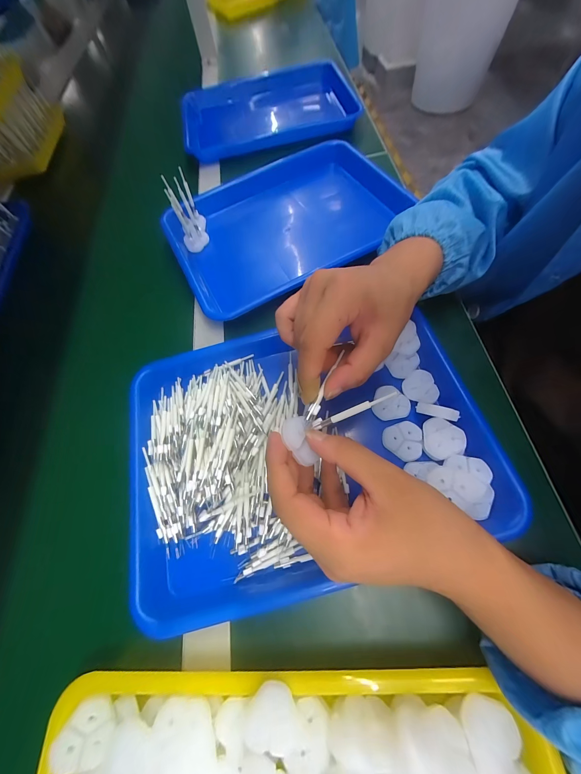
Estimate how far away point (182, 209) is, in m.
0.38
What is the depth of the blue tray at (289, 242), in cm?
40.4
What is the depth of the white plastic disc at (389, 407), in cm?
27.6
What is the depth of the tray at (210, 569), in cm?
26.7
